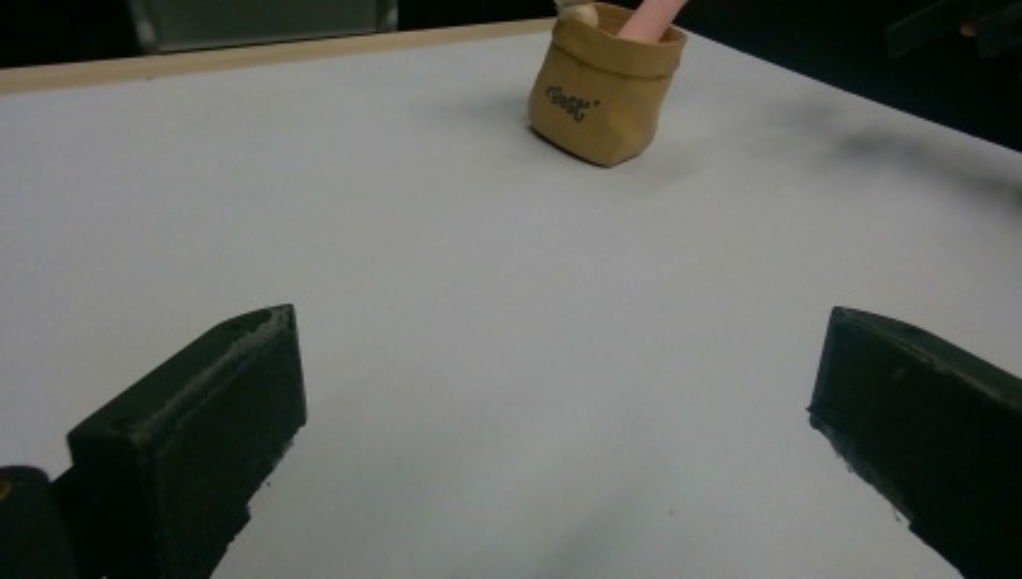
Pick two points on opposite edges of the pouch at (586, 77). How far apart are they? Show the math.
Physical size ≈ 7.5 cm
Edges: (544, 62), (660, 103)
Size in pixels = sqrt((660 - 544)^2 + (103 - 62)^2) = 123 px
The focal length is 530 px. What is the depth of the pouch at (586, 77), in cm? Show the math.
Distance = focal length * physical size / size in pixels = 530 * 7.5 / 123 = 32.3 cm
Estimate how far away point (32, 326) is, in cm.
17.5
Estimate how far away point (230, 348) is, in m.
0.07
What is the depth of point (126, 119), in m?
0.28
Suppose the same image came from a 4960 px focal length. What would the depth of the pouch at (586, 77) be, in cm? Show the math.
Distance = focal length * physical size / size in pixels = 4960 * 7.5 / 123 = 302.4 cm
